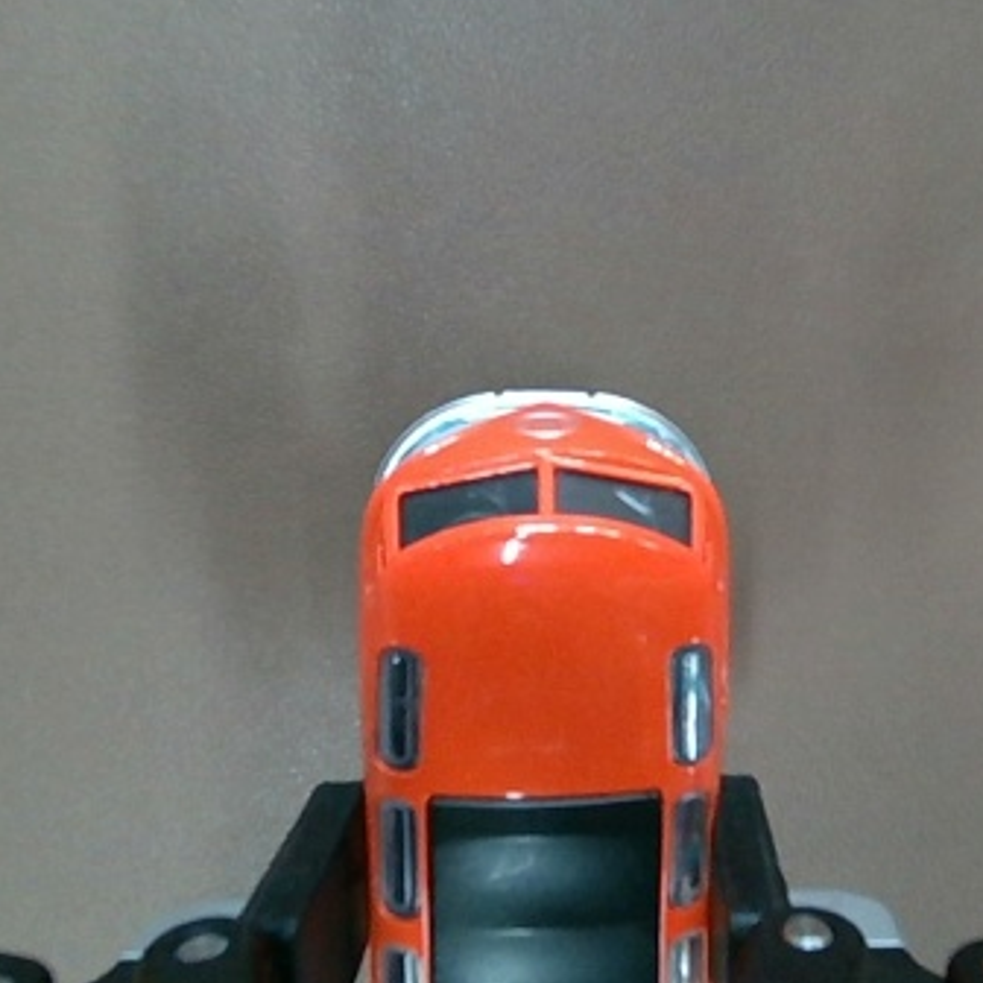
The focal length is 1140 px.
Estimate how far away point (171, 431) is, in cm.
17.4
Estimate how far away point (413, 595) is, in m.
0.129
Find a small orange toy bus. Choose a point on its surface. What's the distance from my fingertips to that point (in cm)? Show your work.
Where the fingertips would meet: pixel (537, 839), depth ≈ 16.4 cm
Small orange toy bus: pixel (545, 551), depth ≈ 12.9 cm
Forward = object depth - fingertip depth = 12.9 - 16.4 = -3.5 cm
Right of the fingertips ≈ 0.3 cm
Down from the fingertips ≈ -4.6 cm
Straight-line distance = sqrt(forward^2 + right^2 + down^2) = sqrt((-3.5)^2 + 0.3^2 + (-4.6)^2) = 5.8 cm
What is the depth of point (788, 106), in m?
0.179
